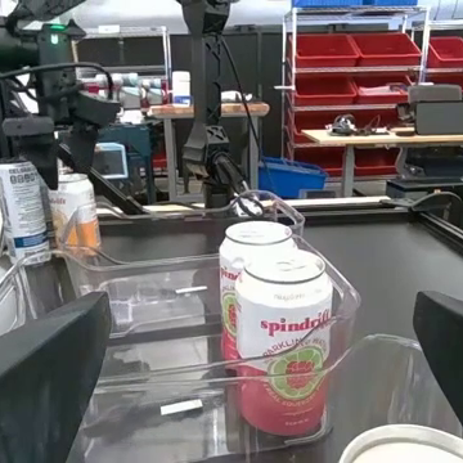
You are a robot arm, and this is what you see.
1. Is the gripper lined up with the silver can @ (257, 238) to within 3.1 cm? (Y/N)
N
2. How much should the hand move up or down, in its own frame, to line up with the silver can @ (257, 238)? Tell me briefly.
Move 2.4 in down.
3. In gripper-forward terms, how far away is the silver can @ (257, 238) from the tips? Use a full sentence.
The remaining forward travel before the fingers are even with the silver can @ (257, 238) is 8.2 in.
